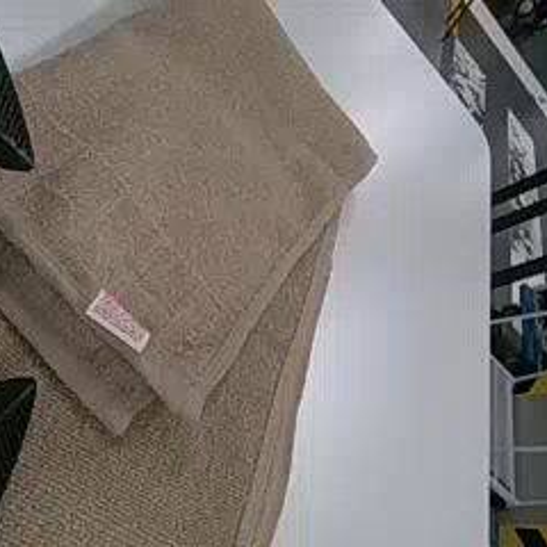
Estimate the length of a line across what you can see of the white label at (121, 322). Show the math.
Physical size ≈ 2.7 cm
Edges: (95, 302), (146, 340)
Apparent size = √((146 - 95)² + (340 - 302)²) = 64 px
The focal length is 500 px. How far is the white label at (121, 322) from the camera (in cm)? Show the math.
Distance from the camera = focal length · physical size / apparent size = 500 · 2.7 / 64 = 21.1 cm
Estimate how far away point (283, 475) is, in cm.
25.1
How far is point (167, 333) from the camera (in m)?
0.23
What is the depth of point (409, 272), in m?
0.41
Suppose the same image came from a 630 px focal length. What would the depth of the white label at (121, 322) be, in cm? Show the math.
Distance from the camera = focal length · physical size / apparent size = 630 · 2.7 / 64 = 26.6 cm
